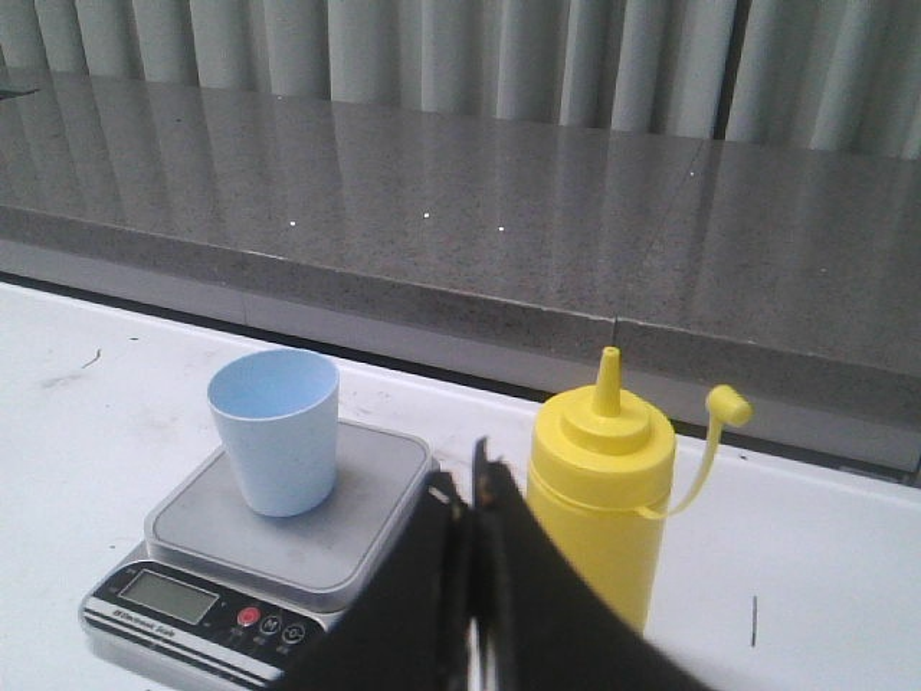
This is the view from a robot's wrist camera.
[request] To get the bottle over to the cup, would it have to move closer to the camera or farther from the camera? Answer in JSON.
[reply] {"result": "farther"}
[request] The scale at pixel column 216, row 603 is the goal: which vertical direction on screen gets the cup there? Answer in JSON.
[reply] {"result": "down"}
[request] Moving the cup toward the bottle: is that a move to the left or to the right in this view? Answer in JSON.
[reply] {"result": "right"}
